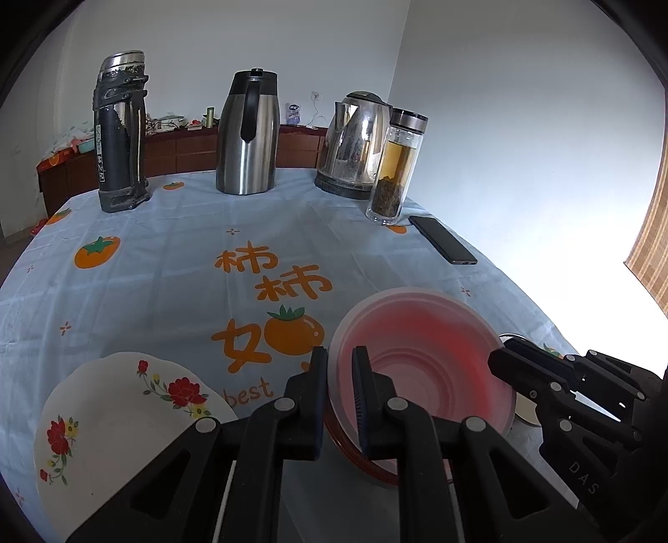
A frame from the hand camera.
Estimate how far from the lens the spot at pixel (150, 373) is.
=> 13.2 centimeters
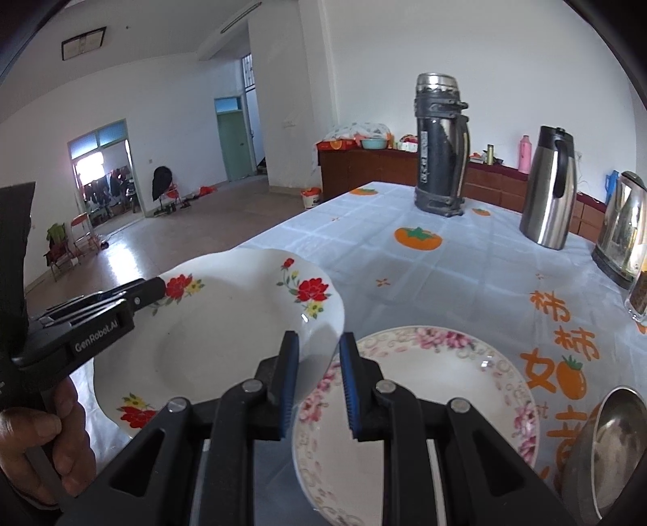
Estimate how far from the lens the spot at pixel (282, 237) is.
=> 46.8 centimeters
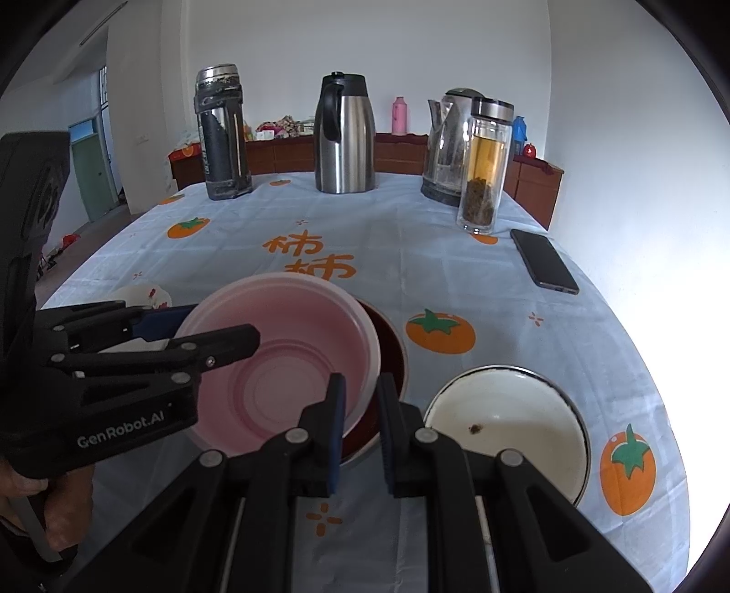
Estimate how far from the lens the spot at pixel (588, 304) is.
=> 27.1 centimeters
